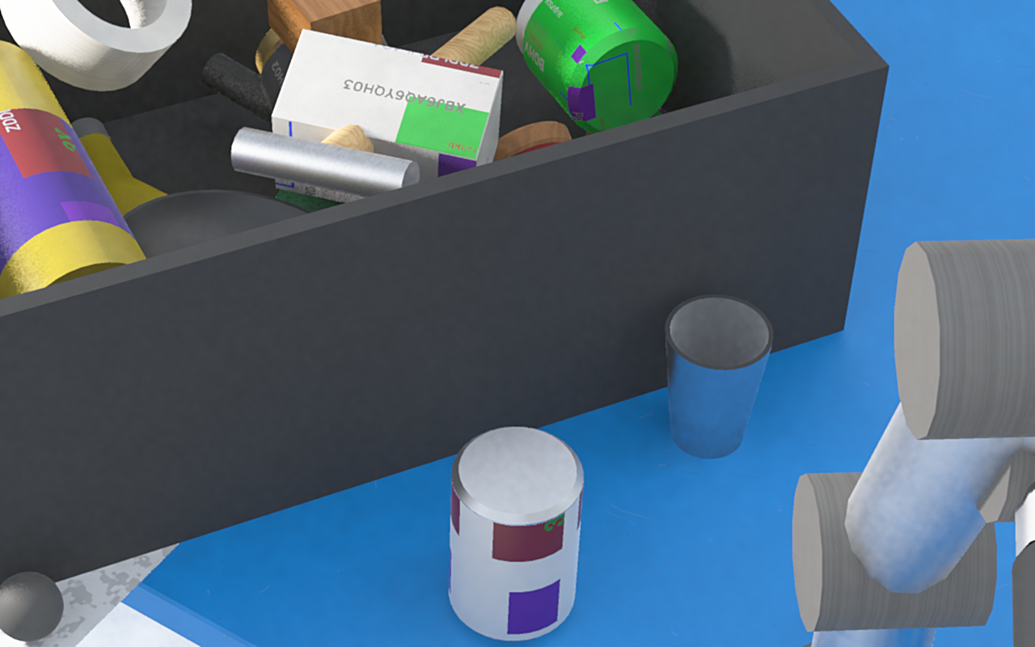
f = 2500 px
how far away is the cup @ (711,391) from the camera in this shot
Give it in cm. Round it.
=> 150cm
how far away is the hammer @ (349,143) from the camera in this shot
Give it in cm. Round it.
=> 148cm
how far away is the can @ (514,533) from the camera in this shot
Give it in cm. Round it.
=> 137cm
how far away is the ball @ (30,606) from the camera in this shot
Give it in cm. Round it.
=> 141cm
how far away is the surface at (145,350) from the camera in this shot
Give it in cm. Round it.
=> 137cm
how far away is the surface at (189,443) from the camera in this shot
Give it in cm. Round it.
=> 144cm
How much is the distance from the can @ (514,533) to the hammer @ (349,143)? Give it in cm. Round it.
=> 26cm
